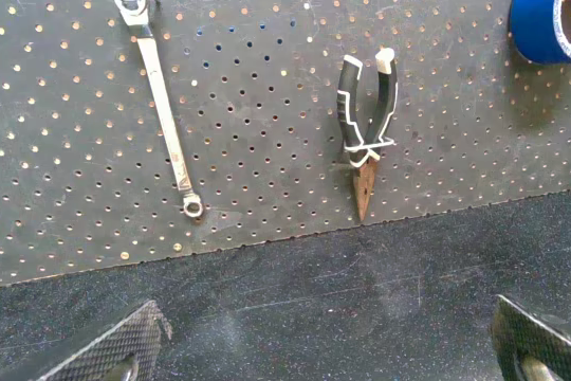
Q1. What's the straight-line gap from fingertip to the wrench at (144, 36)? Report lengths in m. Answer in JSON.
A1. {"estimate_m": 0.265}

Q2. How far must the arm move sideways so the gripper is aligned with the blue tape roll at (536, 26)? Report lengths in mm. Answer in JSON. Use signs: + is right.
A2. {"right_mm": 172}

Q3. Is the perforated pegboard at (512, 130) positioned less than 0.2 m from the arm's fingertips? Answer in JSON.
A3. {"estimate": false}

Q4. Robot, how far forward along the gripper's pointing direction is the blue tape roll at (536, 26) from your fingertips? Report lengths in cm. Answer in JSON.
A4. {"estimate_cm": 26.5}

